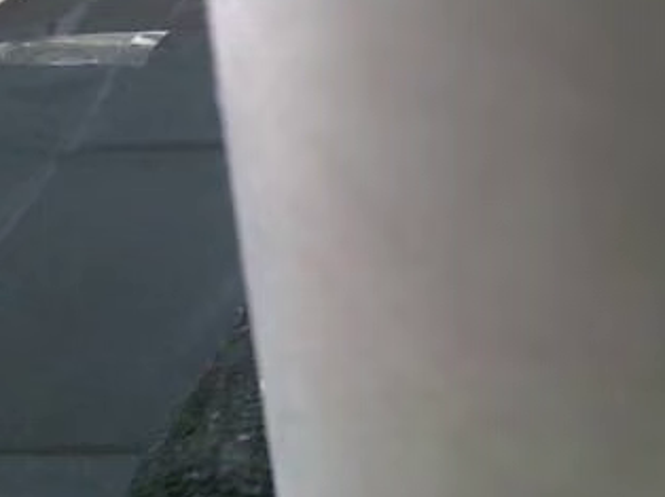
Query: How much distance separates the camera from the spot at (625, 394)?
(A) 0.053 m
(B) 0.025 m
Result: (A) 0.053 m
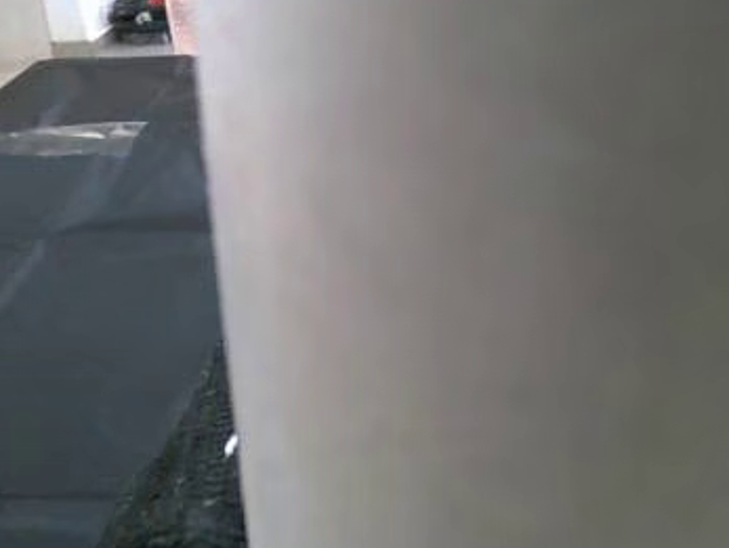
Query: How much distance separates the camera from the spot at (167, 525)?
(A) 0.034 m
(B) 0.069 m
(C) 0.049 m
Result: (B) 0.069 m
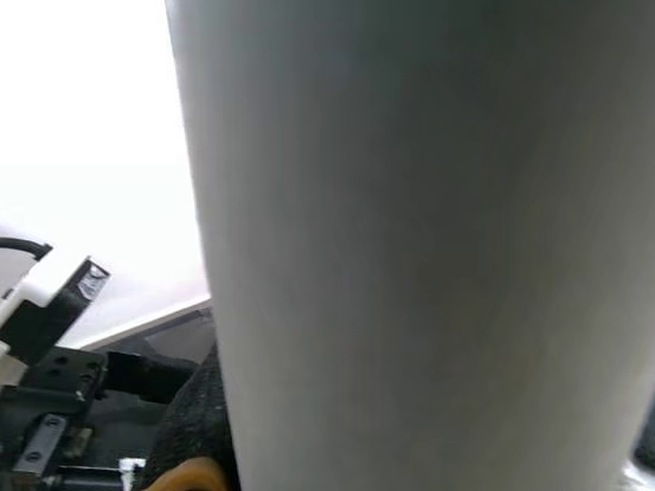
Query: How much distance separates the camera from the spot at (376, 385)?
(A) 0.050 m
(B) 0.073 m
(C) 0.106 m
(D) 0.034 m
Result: (A) 0.050 m
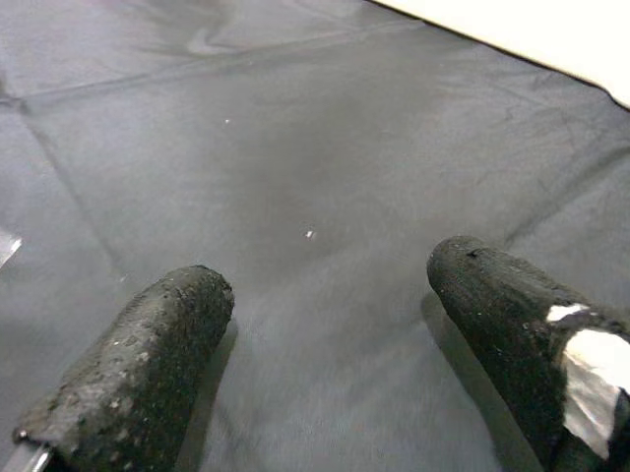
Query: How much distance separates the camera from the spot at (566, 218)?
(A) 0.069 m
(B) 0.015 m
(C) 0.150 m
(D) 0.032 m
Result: (C) 0.150 m
